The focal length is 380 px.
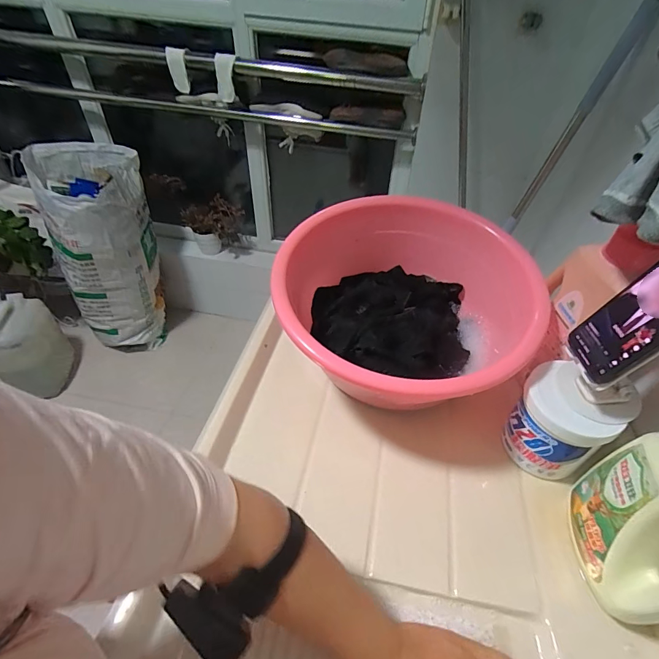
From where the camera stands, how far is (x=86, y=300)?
1574 mm

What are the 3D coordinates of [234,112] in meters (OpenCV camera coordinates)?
(-0.334, -0.774, 1.395)

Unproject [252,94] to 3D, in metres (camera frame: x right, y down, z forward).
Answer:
(-0.272, -0.843, 1.401)

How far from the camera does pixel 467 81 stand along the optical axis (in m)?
1.162

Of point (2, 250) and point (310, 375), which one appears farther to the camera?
point (2, 250)

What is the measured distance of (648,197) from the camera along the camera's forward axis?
337mm

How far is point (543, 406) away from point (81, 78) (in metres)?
1.900

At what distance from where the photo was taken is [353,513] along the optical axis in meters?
0.463

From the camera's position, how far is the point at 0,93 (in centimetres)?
174.1

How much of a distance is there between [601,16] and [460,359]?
107.5cm

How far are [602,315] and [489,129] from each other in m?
1.115

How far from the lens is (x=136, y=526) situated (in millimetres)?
217

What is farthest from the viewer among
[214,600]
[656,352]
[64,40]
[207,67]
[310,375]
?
[64,40]

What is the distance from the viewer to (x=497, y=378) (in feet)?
1.378

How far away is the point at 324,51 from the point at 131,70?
730mm

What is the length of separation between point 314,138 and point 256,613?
1405 mm

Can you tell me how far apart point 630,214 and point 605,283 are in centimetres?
11.8

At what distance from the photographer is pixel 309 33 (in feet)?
4.085

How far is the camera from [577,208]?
94.4 cm

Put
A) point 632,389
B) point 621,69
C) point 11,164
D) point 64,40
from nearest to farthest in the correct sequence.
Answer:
point 632,389, point 621,69, point 64,40, point 11,164

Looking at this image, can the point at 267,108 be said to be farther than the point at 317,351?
Yes

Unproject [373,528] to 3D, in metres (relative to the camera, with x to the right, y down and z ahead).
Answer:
(0.055, 0.245, 0.451)

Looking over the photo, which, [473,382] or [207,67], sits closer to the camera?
[473,382]
